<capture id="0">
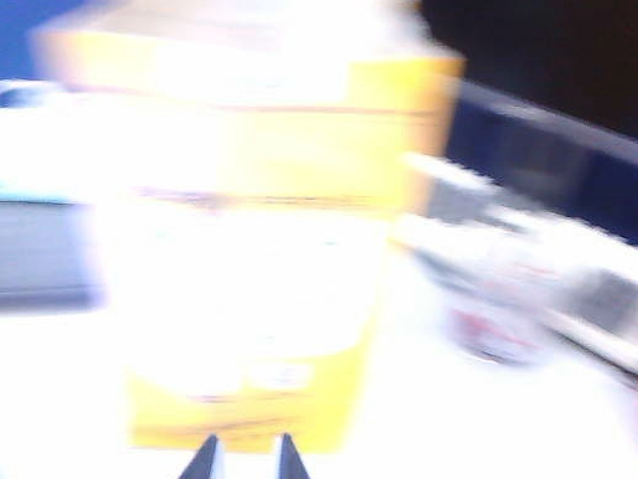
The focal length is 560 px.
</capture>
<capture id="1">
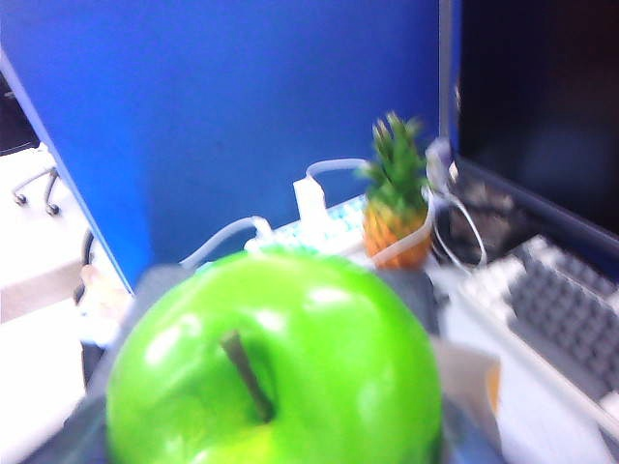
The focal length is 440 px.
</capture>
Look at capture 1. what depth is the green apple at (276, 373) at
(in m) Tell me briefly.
The camera is 0.081 m from the green apple at (276, 373).
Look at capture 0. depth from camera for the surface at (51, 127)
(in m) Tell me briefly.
Looks like 0.591 m.
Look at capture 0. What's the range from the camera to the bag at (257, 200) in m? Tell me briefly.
Somewhere near 0.249 m.
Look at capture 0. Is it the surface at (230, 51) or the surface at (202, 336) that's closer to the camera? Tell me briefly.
The surface at (230, 51) sits closer.
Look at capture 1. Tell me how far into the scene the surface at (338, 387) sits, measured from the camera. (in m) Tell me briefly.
Close to 0.078 m.
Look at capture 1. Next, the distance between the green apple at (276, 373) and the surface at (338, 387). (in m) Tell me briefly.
Roughly 0.012 m.
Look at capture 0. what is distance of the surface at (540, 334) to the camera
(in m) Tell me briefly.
The depth is 0.465 m.
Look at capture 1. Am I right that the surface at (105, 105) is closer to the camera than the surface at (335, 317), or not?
no
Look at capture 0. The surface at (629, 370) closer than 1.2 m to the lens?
yes
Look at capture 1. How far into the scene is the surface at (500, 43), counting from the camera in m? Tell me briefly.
Estimated at 0.397 m.
